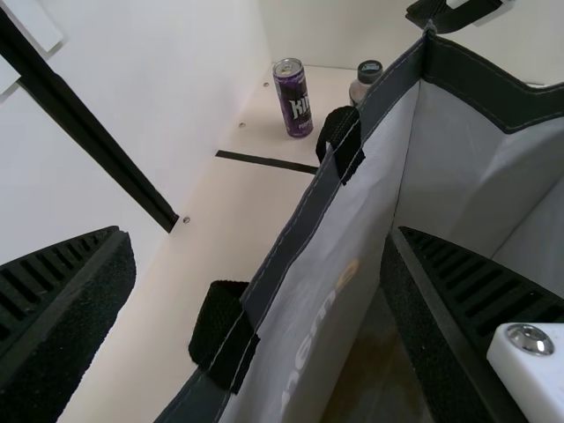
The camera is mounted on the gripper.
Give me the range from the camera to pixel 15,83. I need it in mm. about 367 millimetres
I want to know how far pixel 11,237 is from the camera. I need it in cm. about 39.7 centimetres
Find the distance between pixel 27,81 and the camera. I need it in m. about 0.376 metres
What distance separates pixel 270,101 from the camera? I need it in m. about 0.790 metres
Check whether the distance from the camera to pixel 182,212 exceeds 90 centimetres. no
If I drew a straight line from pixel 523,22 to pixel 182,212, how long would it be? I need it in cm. about 70.7 centimetres
